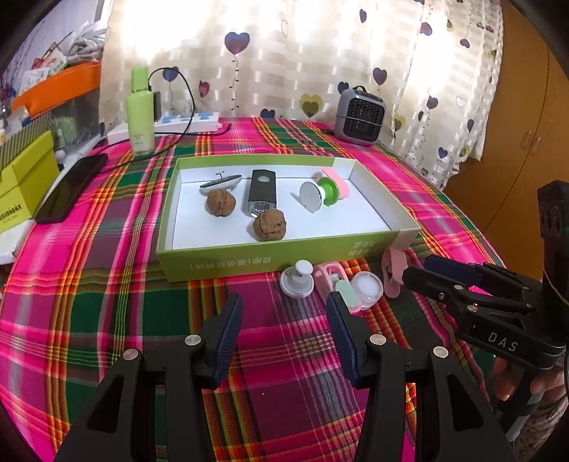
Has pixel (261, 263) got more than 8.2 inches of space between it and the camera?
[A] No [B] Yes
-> A
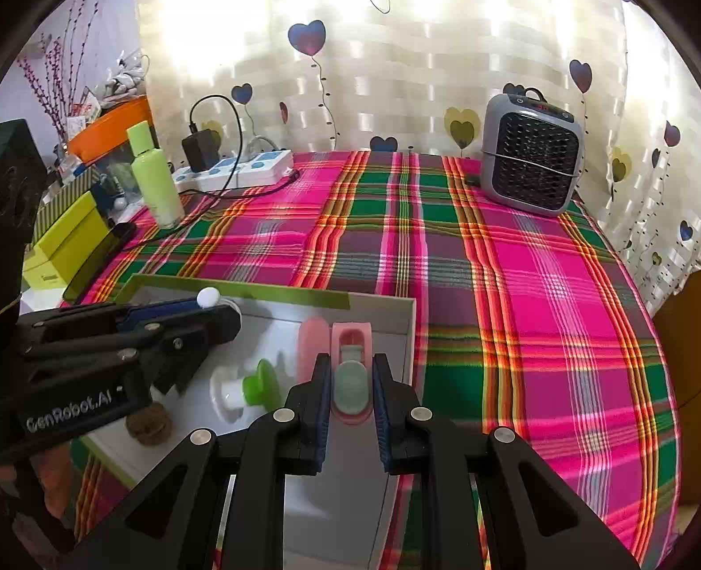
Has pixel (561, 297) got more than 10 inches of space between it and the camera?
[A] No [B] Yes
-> A
